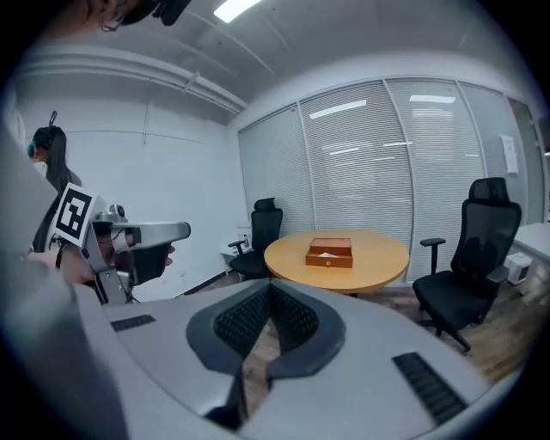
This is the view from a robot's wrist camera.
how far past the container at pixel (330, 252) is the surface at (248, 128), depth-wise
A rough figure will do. about 1.1 m
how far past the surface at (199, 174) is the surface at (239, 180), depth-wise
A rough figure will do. about 0.4 m
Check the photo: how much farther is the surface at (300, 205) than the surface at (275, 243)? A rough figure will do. about 0.5 m
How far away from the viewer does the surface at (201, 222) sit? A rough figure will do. about 1.7 m
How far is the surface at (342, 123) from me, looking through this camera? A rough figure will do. about 1.2 m
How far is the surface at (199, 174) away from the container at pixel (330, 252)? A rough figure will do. about 1.9 m
